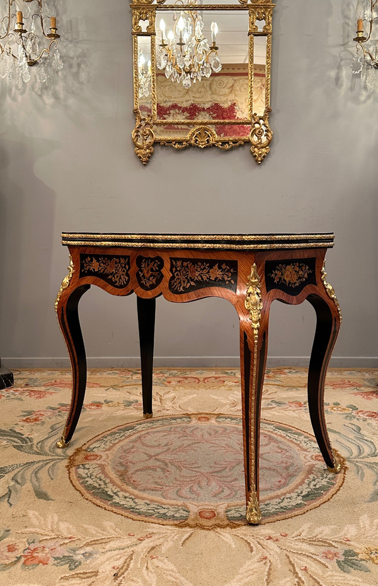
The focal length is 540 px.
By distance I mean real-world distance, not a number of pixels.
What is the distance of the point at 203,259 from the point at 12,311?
2.40m

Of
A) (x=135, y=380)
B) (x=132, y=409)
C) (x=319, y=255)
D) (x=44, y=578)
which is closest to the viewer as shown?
(x=44, y=578)

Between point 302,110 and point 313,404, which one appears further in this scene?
point 302,110

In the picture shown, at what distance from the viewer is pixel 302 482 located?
2053 mm

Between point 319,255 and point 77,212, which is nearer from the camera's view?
point 319,255

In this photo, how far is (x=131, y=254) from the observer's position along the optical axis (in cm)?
211

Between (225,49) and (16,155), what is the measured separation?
63.1 inches

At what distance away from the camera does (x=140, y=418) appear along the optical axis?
279 cm

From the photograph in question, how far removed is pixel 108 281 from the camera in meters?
2.19

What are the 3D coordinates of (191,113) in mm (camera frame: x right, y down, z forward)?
(19, -1217, 3641)

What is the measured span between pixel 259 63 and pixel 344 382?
7.19 ft

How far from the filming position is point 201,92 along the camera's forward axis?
11.9 ft

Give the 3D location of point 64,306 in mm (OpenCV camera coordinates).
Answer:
(-526, 57, 2268)

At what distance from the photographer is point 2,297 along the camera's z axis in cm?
385

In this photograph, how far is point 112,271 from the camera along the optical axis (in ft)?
7.13

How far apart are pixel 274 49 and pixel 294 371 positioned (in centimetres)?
221

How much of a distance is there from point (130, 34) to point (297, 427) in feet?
9.11

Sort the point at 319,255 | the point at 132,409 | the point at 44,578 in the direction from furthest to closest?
the point at 132,409
the point at 319,255
the point at 44,578

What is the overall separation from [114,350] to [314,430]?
1986mm

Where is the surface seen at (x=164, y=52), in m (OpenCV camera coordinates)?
(-0.17, -1.61, 3.60)

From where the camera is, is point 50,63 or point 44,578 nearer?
point 44,578

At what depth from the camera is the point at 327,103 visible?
3.72m

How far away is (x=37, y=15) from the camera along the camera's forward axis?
363cm
